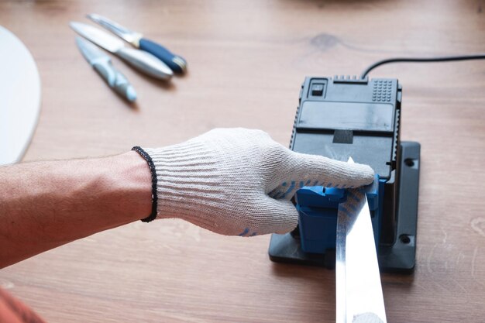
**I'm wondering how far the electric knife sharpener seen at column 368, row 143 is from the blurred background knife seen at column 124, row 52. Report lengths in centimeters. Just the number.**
43.5

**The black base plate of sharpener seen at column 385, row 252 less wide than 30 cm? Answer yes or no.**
yes

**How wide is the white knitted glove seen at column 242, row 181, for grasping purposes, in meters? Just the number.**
0.110

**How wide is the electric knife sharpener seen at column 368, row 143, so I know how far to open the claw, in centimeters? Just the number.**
14.2

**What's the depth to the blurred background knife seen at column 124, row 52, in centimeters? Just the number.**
131.2

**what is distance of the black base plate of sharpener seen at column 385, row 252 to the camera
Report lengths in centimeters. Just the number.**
106.2

